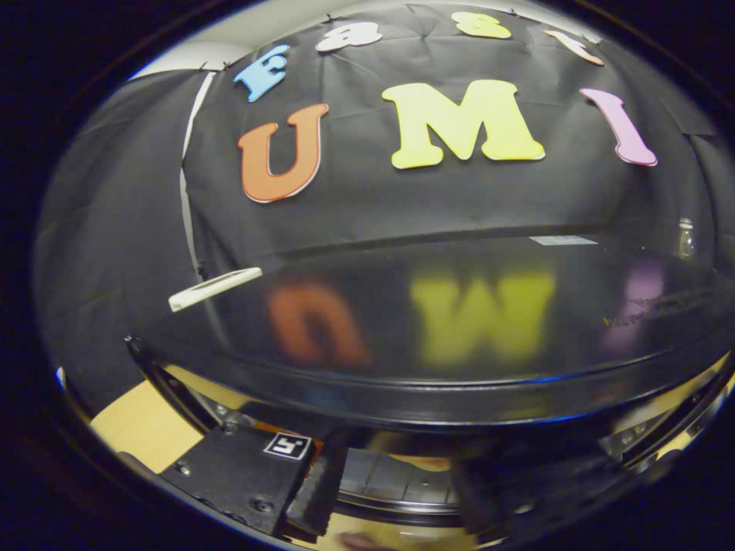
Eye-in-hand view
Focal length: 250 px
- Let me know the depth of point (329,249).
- 59.0 centimeters
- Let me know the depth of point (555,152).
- 36.8 centimeters
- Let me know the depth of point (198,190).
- 71.6 centimeters
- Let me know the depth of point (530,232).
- 43.4 centimeters
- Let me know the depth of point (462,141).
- 45.1 centimeters
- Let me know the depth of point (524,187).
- 42.0 centimeters
